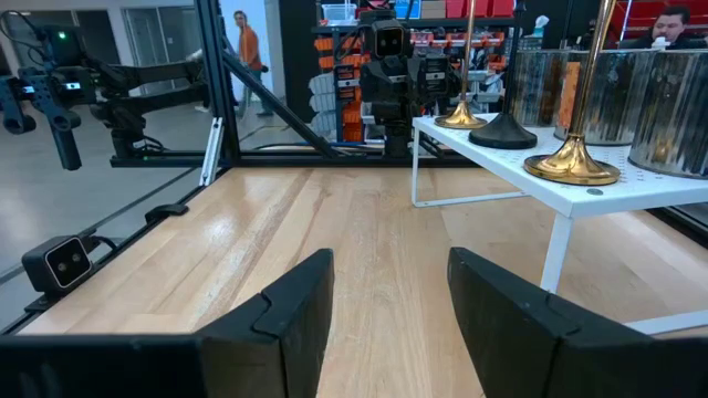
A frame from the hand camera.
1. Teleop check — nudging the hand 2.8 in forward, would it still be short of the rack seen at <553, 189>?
Yes.
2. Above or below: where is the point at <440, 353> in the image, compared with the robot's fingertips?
The point at <440, 353> appears below the robot's fingertips in the image.
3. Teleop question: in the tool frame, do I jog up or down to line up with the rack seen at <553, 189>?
Shift down.
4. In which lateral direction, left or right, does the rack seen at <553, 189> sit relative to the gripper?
Right, I think.
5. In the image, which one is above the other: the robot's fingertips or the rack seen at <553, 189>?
In the image, the rack seen at <553, 189> is above the robot's fingertips.
